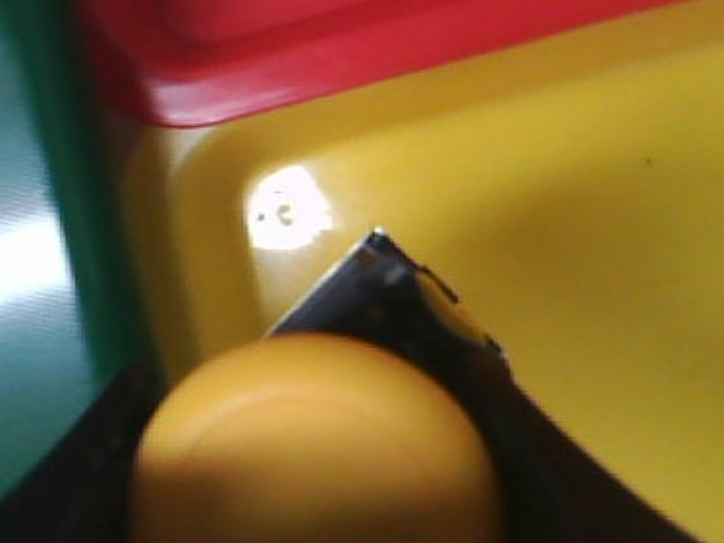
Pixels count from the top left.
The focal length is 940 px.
Estimate the camera's range to the spot at pixel 692,520.
Answer: Close to 25.3cm.
distance camera the spot at pixel 446,147
Answer: Depth: 24.6cm.
What's the distance to the spot at pixel 628,478 from the camera position?
Answer: Approximately 25.3cm.
How far is the spot at pixel 589,118 from where the picture was taken?
Answer: 24.4cm or so.
How far off is the spot at pixel 537,354 from whoever took this picture?
Answer: Roughly 25.1cm.
Can you estimate how far the spot at pixel 560,55 is from the spot at pixel 537,354?
Answer: It's about 7.7cm.
distance from the spot at pixel 628,478 to the spot at pixel 692,520?
Answer: approx 1.8cm
